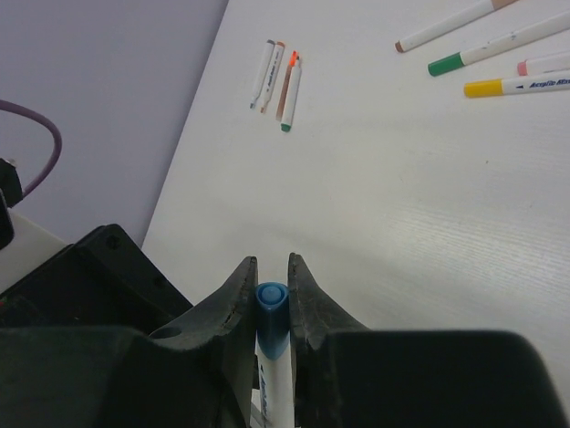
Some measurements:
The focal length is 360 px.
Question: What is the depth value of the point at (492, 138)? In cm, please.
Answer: about 28 cm

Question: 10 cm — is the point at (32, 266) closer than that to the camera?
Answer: nope

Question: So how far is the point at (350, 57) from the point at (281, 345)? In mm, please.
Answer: about 389 mm

